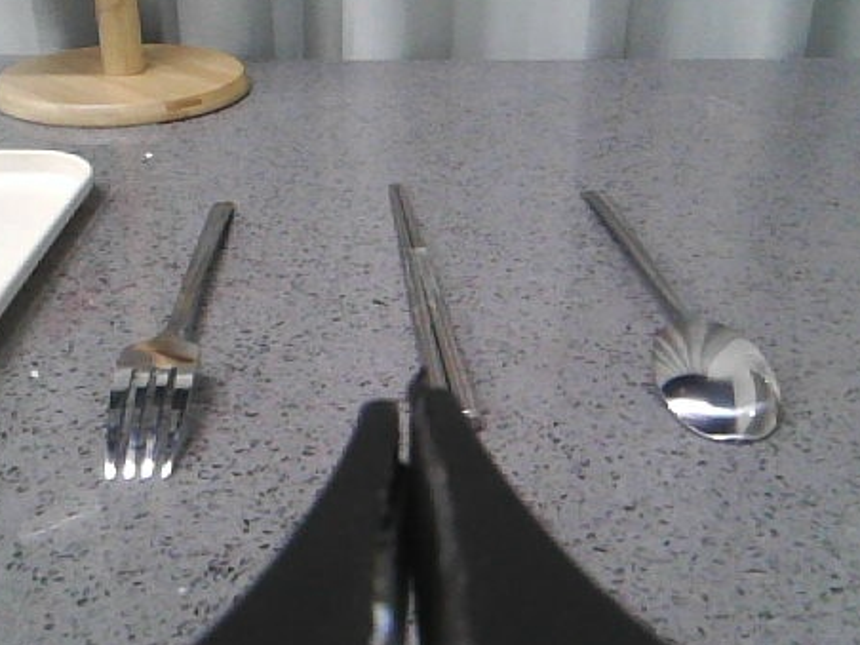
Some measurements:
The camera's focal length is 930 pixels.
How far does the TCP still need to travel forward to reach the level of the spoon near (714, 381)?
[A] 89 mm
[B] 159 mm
B
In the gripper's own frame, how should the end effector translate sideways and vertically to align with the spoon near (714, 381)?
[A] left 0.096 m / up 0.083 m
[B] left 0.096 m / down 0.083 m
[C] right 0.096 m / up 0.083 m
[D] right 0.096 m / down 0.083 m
D
